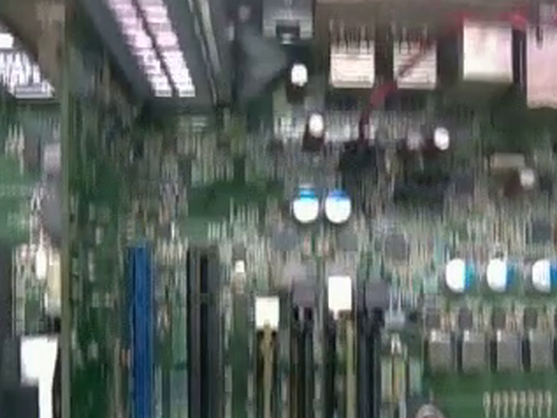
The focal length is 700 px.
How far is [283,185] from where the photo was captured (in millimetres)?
214

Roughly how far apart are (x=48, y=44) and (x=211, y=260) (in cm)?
7.7

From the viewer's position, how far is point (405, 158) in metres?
0.211

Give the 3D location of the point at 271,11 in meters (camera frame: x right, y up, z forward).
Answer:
(-0.001, 0.051, 0.192)

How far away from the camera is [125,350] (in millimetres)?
182

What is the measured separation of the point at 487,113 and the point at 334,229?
5.9cm

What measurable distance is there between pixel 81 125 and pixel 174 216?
6.3 cm

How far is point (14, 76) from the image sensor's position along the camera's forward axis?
197 millimetres

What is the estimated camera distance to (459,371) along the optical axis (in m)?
0.205

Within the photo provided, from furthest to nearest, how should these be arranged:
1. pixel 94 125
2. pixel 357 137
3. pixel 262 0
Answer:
pixel 357 137, pixel 262 0, pixel 94 125

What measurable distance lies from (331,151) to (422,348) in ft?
0.216

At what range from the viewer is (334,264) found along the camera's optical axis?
0.210 meters

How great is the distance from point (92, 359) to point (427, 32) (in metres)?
0.127

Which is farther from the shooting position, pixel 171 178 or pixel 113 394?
pixel 171 178

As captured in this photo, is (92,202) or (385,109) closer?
(92,202)

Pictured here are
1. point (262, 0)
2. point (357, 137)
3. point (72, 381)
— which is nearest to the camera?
point (72, 381)

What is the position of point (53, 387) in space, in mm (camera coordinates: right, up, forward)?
(-45, -36, 138)

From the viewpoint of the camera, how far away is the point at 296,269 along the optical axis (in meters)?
0.210

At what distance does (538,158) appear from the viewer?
8.51 inches

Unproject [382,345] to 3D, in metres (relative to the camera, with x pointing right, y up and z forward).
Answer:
(0.031, -0.041, 0.206)

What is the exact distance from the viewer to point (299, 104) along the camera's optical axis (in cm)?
21.7

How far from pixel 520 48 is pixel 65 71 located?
11.9 cm

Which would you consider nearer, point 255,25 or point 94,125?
point 94,125
